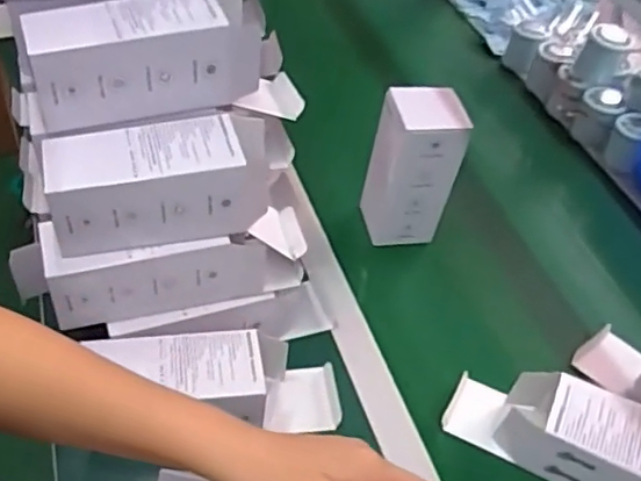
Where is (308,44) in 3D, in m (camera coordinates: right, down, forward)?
(-0.030, -0.362, 1.307)

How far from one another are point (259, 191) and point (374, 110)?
680 millimetres

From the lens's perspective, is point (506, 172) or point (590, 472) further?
point (506, 172)

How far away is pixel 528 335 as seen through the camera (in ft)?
2.784

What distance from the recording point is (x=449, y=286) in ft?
2.953

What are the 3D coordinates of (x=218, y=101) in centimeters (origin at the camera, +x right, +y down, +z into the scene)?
(-9.1, -12.0, 59.2)

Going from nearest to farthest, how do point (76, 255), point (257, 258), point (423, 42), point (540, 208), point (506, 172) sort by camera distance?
point (76, 255) < point (257, 258) < point (540, 208) < point (506, 172) < point (423, 42)

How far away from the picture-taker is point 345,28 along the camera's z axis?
130.1 cm

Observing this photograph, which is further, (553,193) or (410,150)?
(553,193)

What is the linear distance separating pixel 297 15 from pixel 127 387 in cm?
113.4

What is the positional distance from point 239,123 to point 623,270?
0.561 m

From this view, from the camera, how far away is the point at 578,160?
0.989m

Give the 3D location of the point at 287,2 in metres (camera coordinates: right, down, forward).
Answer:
(-0.074, -0.470, 1.399)

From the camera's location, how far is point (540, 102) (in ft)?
3.463

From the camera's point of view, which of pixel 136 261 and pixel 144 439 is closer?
pixel 144 439

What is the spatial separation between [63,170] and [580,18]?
3.136 feet

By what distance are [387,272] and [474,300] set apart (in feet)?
0.391

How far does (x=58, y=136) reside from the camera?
552 millimetres

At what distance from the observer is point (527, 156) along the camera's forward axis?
3.288 ft

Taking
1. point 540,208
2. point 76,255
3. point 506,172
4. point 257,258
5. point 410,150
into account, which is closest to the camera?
point 76,255

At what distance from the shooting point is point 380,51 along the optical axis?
1.246 meters

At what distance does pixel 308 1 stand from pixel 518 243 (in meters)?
0.750

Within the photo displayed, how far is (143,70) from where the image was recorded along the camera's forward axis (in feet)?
1.811
